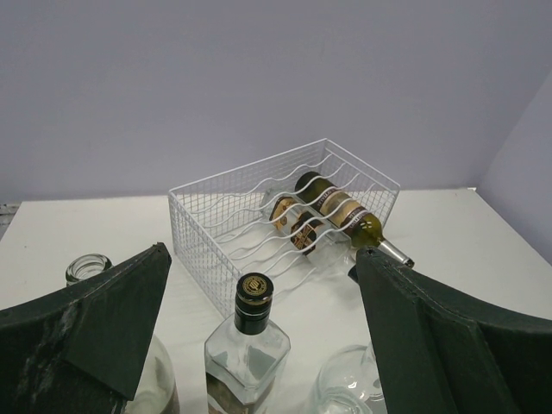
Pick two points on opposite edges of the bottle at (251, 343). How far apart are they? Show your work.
Physical size ≈ 7.7 cm
Endpoints: (205, 343), (289, 343)
Apparent size = 289 - 205 = 84 px
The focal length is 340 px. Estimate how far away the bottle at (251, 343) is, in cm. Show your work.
Distance = focal length * physical size / apparent size = 340 * 7.7 / 84 = 31.2 cm
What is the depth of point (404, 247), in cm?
72.1
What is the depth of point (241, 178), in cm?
76.5
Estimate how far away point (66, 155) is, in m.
0.649
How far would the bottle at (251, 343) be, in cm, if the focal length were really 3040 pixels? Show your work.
Distance = focal length * physical size / apparent size = 3040 * 7.7 / 84 = 278.7 cm
